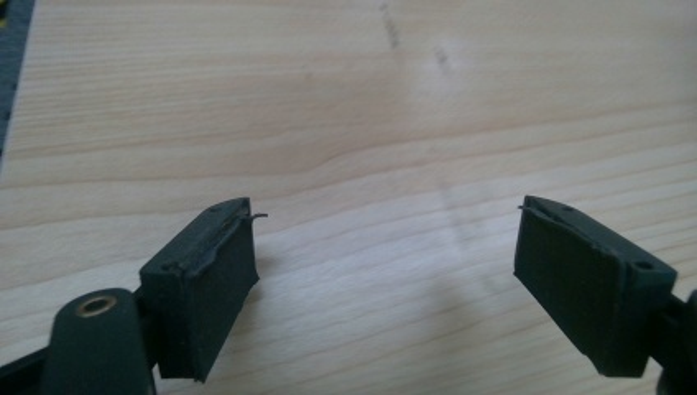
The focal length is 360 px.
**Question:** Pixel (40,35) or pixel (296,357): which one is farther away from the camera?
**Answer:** Pixel (40,35).

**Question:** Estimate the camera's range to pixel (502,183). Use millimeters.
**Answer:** About 147 mm.

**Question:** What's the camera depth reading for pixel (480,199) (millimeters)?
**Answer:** About 142 mm.

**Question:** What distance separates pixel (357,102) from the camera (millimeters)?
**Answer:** About 154 mm.

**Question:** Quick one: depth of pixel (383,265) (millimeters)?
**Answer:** About 124 mm.

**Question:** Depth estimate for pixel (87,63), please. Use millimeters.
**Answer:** About 142 mm.

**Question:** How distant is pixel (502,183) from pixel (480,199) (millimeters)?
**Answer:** About 14 mm.

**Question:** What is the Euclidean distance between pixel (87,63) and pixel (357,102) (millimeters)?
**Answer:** About 110 mm.

